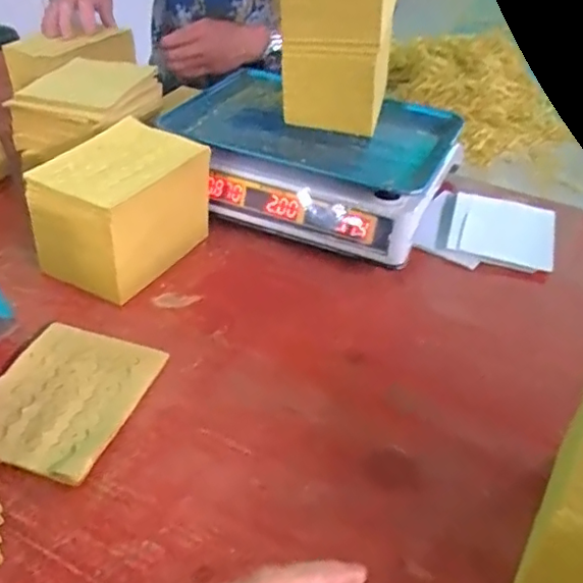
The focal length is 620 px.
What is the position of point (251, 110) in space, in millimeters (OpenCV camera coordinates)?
(-53, -238, 813)

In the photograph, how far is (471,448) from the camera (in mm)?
521

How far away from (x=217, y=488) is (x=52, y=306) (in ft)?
0.897

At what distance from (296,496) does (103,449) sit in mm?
158

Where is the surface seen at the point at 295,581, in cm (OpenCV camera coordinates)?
(0.2, 12.7, 27.0)

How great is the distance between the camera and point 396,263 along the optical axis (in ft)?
2.246

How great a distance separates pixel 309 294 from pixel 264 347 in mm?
96

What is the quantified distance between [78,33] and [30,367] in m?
0.716

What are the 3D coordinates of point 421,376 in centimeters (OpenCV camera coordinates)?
(12.5, 8.2, 59.4)

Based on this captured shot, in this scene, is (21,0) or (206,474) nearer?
(206,474)

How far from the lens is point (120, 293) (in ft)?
2.091

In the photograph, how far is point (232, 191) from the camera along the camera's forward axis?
2.422ft

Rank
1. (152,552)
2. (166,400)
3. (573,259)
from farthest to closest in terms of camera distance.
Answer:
(573,259)
(166,400)
(152,552)

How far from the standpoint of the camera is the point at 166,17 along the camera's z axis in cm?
118.4

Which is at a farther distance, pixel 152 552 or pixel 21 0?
pixel 21 0

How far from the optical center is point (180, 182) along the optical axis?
0.657 metres

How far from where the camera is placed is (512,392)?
0.596 m

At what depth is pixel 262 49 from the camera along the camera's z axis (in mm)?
1103

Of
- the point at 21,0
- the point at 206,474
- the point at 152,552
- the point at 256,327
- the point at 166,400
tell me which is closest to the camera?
the point at 152,552

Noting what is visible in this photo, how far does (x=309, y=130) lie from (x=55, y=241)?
13.37 inches

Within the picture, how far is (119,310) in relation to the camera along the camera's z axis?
0.634m

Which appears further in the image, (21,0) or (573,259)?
(21,0)

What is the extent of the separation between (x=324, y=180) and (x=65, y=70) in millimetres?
412
